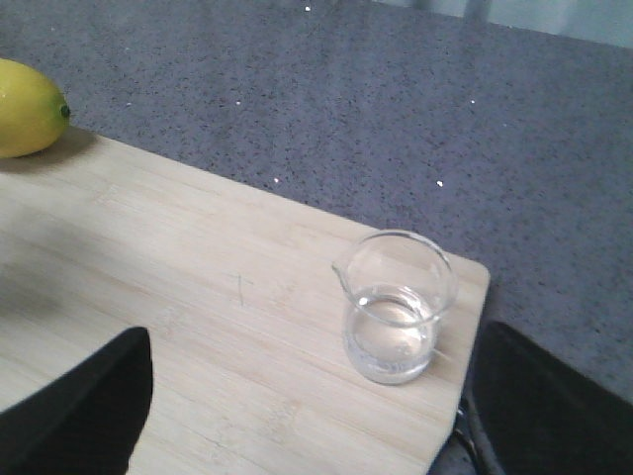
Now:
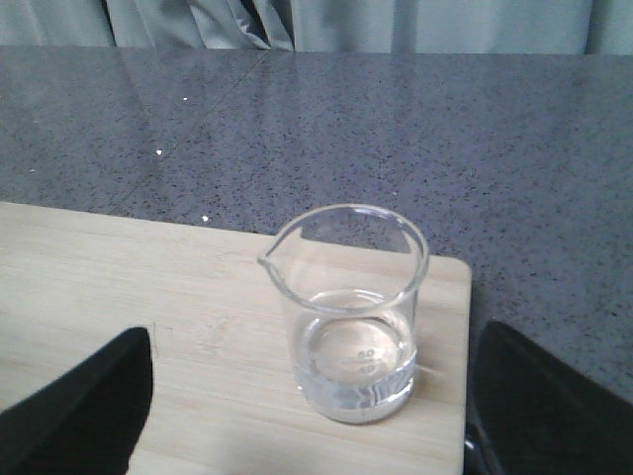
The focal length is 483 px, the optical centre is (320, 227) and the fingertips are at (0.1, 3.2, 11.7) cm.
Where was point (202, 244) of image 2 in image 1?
[276, 212]
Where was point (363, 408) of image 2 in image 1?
[389, 374]
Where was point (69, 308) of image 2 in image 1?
[173, 250]
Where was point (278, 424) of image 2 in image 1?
[327, 372]
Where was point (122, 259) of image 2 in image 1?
[212, 214]
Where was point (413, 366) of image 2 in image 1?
[430, 350]
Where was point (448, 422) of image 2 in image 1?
[447, 395]
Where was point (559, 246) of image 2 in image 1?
[569, 262]
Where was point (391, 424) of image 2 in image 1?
[406, 388]
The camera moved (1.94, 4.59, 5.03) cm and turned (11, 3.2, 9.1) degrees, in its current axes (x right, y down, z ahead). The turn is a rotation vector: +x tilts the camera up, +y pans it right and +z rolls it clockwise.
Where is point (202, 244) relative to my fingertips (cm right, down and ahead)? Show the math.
In image 1: (276, 212)
Lens distortion: small
With the camera's turn undone = (276, 212) rotated by (-11, -3.2, -9.1) degrees = (253, 315)
Disparity in y = 315 - 244 = 71 px
Pixels from centre = 315 - 227 = 88 px
Depth = (focal length * move down - pixels from centre * move ahead) / disparity = (483 * 4.59 - 88 * 5.03) / 71 = (2216.97 - 442.64) / 71 = 1774.33 / 71 = 25.0 cm
Right of the camera = (x - centre x) * depth / focal length = (202 - 320) * 25.0 / 483 = -6.1 cm
Down from the camera = (y - centre y) * depth / focal length = (244 - 227) * 25.0 / 483 = 0.9 cm
From the fingertips = (right, down, depth) - fingertips = (-6.1, 0.9, 25.0) - (0.1, 3.2, 11.7) = (-6.2, -2.3, 13.3) cm
Between the fingers? no
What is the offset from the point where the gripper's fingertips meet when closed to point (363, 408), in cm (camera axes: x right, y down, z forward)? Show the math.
In image 1: (389, 374)
Lens distortion: small
With the camera's turn undone = (389, 374) rotated by (-11, -3.2, -9.1) degrees = (398, 469)
Disparity in y = 469 - 408 = 61 px
Pixels from centre = 469 - 227 = 242 px
Depth = (focal length * move down - pixels from centre * move ahead) / disparity = (483 * 4.59 - 242 * 5.03) / 61 = (2216.97 - 1217.26) / 61 = 999.71 / 61 = 16.4 cm
Right of the camera = (x - centre x) * depth / focal length = (363 - 320) * 16.4 / 483 = 1.5 cm
Down from the camera = (y - centre y) * depth / focal length = (408 - 227) * 16.4 / 483 = 6.1 cm
From the fingertips = (right, down, depth) - fingertips = (1.5, 6.1, 16.4) - (0.1, 3.2, 11.7) = (1.4, 2.9, 4.7) cm
Between the fingers? no
